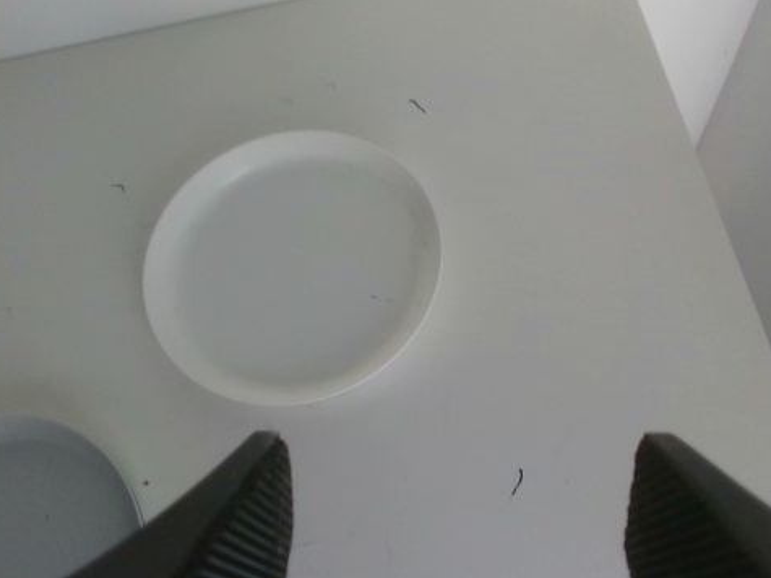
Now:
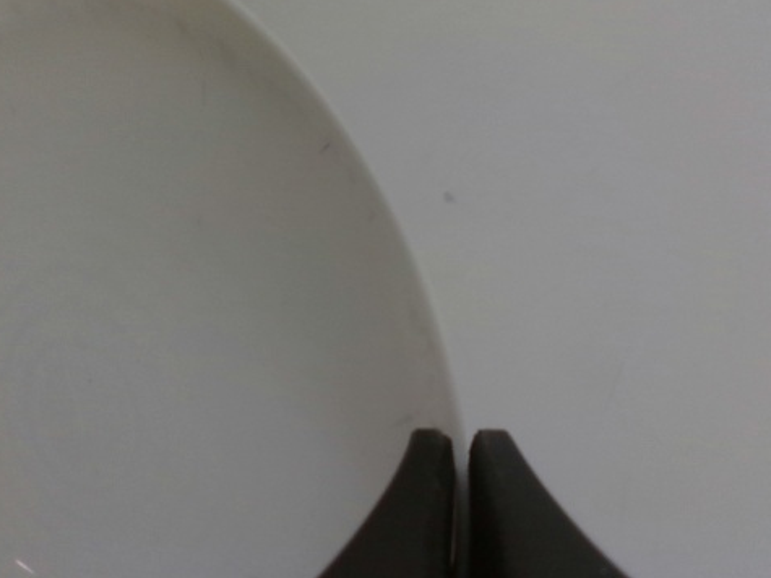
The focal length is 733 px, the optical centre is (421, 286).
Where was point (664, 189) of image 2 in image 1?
[460, 242]
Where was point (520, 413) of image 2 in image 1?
[383, 368]
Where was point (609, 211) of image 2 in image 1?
[432, 254]
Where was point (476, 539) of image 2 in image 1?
on the gripper
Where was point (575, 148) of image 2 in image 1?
[413, 222]
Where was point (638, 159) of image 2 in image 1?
[446, 228]
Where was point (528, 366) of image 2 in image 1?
[388, 340]
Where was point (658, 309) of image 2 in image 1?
[460, 304]
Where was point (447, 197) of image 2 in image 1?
[341, 250]
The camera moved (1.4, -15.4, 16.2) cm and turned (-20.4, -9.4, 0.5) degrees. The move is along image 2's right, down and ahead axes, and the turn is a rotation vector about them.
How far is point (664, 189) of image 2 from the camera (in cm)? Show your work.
Match in image 1: (460, 242)
Lens distortion: small
Corrected for the turn = (460, 242) rotated by (20.4, 9.4, -0.5) degrees = (592, -44)
Disparity in y = -44 - 189 = -233 px
Pixels from centre = -44 - 286 = -330 px
Depth = (focal length * move down - pixels from centre * move ahead) / disparity = (733 * (-15.4) - (-330) * 16.2) / (-233) = (-11288.2 - (-5346)) / (-233) = -5942.2 / (-233) = 25.5 cm
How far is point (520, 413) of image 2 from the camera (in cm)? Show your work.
Match in image 1: (383, 368)
Lens distortion: small
Corrected for the turn = (383, 368) rotated by (20.4, 9.4, -0.5) degrees = (505, 102)
Disparity in y = 102 - 413 = -311 px
Pixels from centre = 102 - 286 = -184 px
Depth = (focal length * move down - pixels from centre * move ahead) / disparity = (733 * (-15.4) - (-184) * 16.2) / (-311) = (-11288.2 - (-2980.8)) / (-311) = -8307.4 / (-311) = 26.7 cm
